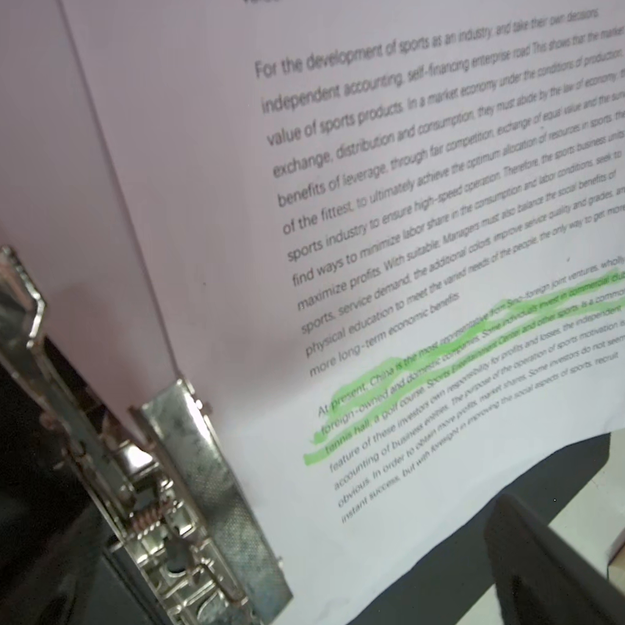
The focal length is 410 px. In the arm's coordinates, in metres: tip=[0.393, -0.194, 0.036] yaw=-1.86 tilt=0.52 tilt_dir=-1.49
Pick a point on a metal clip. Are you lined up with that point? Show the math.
Metal clip: pixel (180, 502)
Where the gripper would land: (246, 470)
Gap right in the image ~ -0.019 m
Gap up in the image ~ 0.005 m (measured in the arm's xy plane; from this camera angle, the point appears below the landing spot)
Image right, in the arm's axes = (cos(yaw), sin(yaw)) = (cos(-1.86), sin(-1.86)) = (-0.285, -0.958)
Image up, in the arm's axes = (-sin(yaw), cos(yaw)) = (0.958, -0.285)
Move = gap right * image right + gap up * image up = -0.019 * (-0.285, -0.958) + 0.005 * (0.958, -0.285) = (0.010, 0.017) m
Target = tip + move = (0.393, -0.194) + (0.010, 0.017) = (0.403, -0.177) m
Length of the move = sqrt(0.010**2 + 0.017**2) = 0.01972 m
Lined up (within 0.02 m)? 0.01972 < 0.02, so yes
